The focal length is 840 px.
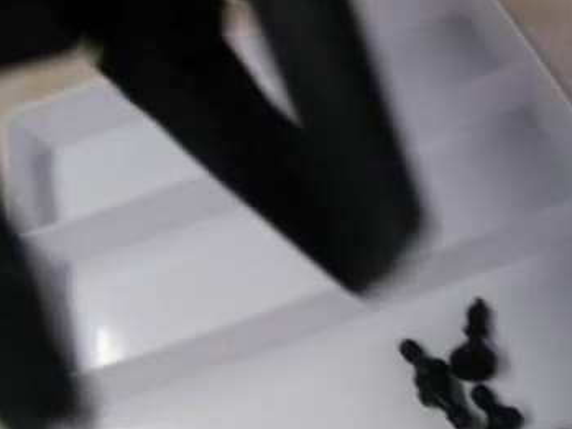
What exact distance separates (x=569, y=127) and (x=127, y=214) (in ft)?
0.701

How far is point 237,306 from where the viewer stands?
38.1cm

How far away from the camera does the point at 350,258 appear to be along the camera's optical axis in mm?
108

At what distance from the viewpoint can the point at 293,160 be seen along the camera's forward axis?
4.75 inches

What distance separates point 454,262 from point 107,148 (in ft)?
0.652

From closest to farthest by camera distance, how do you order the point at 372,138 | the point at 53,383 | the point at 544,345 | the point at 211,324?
the point at 53,383
the point at 372,138
the point at 544,345
the point at 211,324

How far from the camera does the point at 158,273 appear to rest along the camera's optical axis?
39.9 centimetres

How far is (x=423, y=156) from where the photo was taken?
41.2 centimetres

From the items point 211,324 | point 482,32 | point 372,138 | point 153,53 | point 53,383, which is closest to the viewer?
point 53,383

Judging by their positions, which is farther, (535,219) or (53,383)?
(535,219)

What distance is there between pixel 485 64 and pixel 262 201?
34.4 cm

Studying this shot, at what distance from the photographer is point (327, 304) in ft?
1.159

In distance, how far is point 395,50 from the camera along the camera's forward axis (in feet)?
1.503

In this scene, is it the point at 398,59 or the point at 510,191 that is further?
the point at 398,59

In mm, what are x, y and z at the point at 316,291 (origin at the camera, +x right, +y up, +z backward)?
(13, -32, -346)

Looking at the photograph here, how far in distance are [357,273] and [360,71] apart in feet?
0.087

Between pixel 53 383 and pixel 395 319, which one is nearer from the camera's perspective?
pixel 53 383

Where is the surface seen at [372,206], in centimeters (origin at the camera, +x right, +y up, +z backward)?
(1.0, 0.1, -10.1)

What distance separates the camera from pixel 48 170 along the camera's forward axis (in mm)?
445

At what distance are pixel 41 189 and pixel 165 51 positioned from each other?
317mm

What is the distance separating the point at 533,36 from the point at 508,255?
146 mm

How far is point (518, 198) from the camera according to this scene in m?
0.389

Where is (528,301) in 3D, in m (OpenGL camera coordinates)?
(0.105, -0.038, -0.357)
